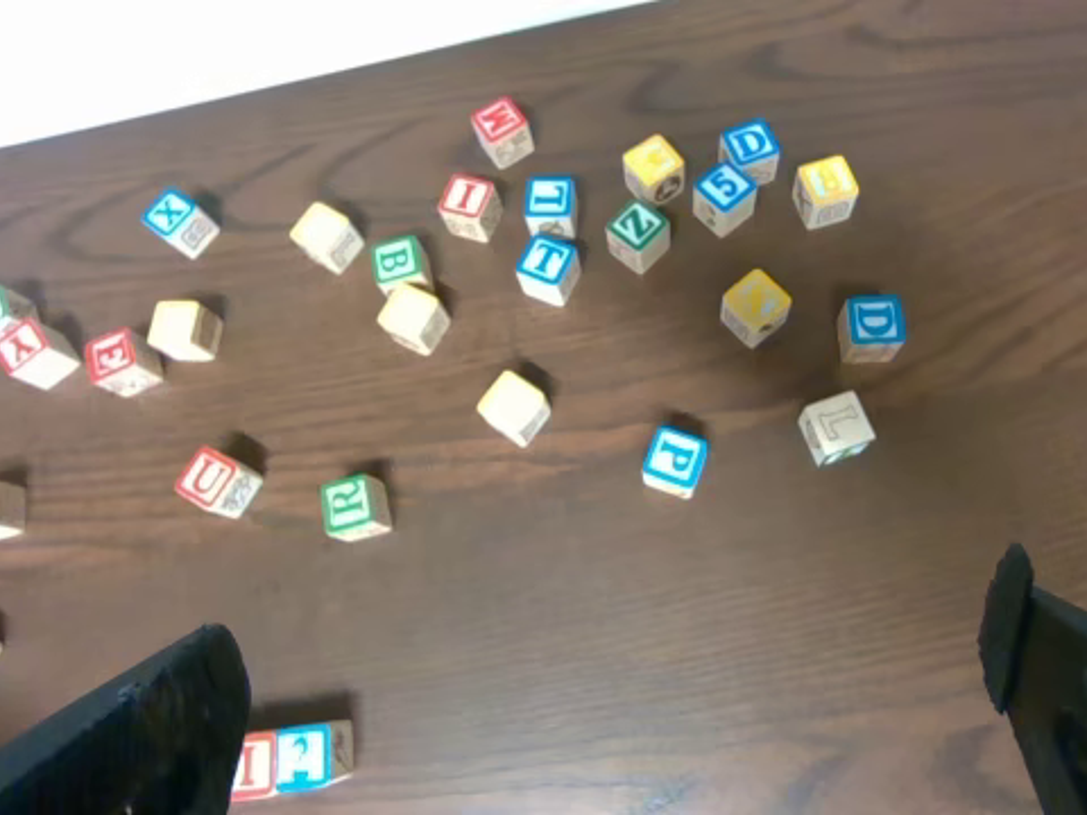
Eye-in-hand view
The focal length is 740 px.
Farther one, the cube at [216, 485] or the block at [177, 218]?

block

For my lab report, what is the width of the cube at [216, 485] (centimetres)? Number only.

4.3

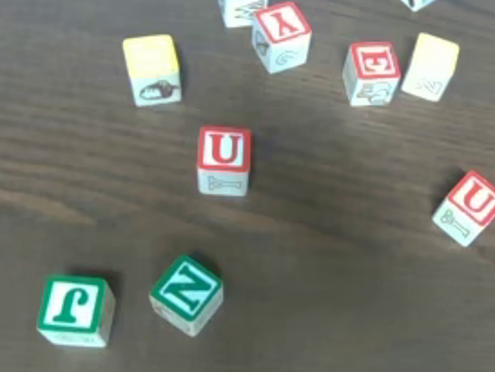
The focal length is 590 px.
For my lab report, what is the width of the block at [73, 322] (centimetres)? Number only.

3.3

